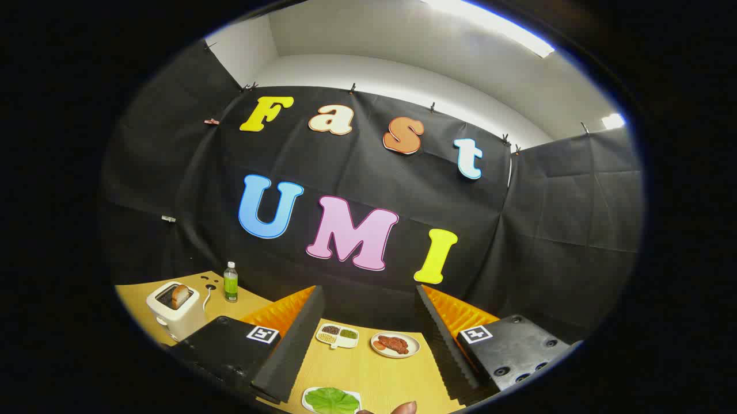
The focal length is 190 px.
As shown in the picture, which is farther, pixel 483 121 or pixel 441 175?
pixel 483 121

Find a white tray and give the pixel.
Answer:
[307, 396]

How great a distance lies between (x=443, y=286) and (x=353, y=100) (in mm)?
1254

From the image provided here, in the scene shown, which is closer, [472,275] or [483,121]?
[472,275]

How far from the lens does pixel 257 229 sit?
775mm

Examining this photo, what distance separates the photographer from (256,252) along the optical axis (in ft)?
2.494

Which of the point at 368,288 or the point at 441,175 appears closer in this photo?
the point at 368,288

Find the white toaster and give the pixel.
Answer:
(175, 313)

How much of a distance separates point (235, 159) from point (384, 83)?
1.151 metres

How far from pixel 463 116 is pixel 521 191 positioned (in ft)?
2.242

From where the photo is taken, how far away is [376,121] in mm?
899

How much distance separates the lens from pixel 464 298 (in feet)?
2.749

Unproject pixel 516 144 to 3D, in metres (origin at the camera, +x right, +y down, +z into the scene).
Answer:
(1.015, -0.574, 0.963)

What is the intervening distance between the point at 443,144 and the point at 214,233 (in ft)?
4.487

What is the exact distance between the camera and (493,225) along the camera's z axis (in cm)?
89.4

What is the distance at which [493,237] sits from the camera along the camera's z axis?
34.78 inches

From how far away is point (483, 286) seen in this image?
2.684 ft

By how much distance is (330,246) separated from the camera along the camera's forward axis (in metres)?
0.799

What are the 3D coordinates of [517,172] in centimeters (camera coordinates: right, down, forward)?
(88.2, -29.8, 88.8)
